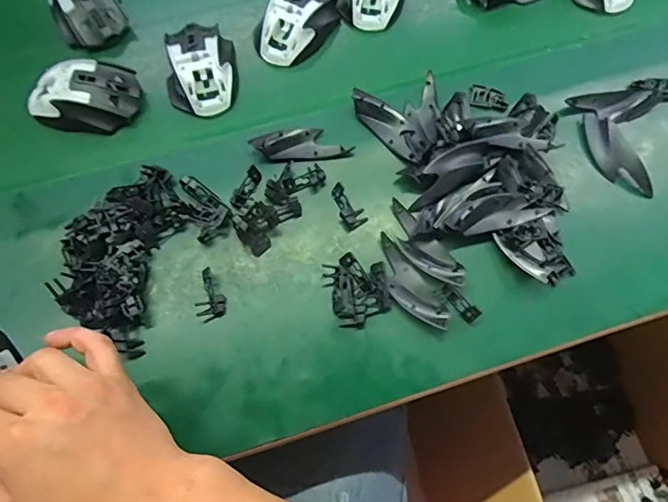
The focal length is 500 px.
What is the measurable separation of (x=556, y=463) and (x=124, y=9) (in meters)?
0.94

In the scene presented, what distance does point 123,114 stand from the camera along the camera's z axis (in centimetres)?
51.1

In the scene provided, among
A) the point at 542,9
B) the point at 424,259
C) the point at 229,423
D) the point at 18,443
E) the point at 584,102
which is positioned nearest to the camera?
the point at 18,443

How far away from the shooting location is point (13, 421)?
0.924 feet

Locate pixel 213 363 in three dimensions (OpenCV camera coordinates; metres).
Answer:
(-0.107, 0.099, 0.442)

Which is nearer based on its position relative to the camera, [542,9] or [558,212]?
[558,212]

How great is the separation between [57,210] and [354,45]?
1.196 ft

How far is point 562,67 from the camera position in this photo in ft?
1.80

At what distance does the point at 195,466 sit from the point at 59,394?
0.304 feet

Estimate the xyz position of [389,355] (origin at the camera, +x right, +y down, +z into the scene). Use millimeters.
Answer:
(49, 93, 445)

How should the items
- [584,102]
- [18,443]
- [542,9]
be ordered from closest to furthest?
1. [18,443]
2. [584,102]
3. [542,9]

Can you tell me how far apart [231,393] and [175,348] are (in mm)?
65

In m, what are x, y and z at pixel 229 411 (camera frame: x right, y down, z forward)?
(-0.089, 0.137, 0.428)

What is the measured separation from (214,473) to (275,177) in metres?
0.27

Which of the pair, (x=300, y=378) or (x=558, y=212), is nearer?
(x=300, y=378)

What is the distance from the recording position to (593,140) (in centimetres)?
50.8

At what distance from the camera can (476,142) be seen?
1.618 feet

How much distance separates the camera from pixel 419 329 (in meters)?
0.45

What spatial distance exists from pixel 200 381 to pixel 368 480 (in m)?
0.21

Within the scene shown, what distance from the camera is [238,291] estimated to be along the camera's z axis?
0.46 m

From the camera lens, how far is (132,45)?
0.57 m

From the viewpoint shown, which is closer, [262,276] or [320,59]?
[262,276]

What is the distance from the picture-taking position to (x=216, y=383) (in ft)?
1.43
